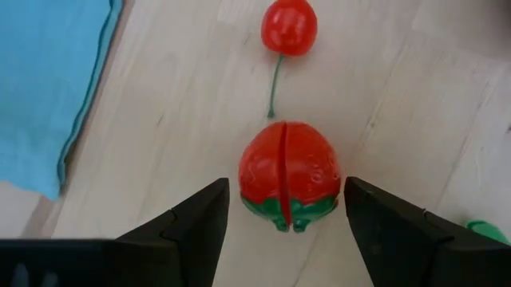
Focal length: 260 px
Prompt: how far from the strawberry located at (x=288, y=173) are the gripper tips right now
A rough figure will do.
Response: 0.02 m

